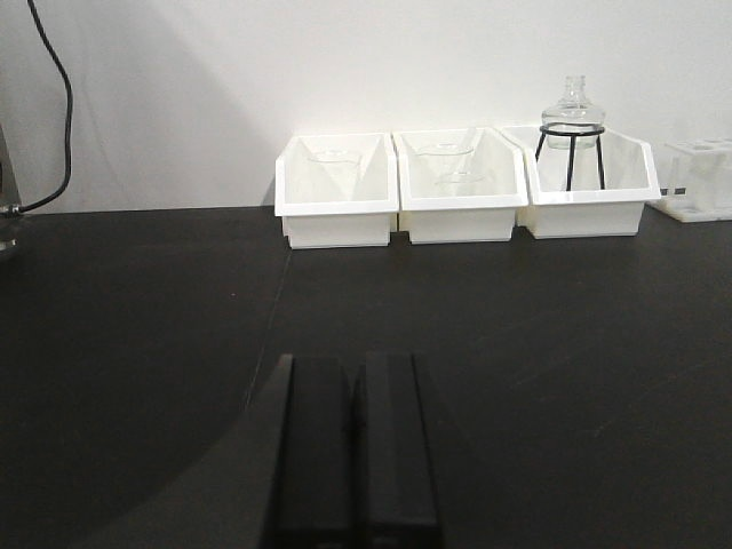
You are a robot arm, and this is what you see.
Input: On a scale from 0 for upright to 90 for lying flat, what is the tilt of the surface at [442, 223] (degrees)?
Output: 11
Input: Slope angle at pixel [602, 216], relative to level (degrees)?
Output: 78
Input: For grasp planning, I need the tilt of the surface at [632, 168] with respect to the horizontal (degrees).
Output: 82
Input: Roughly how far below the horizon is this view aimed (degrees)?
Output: 24
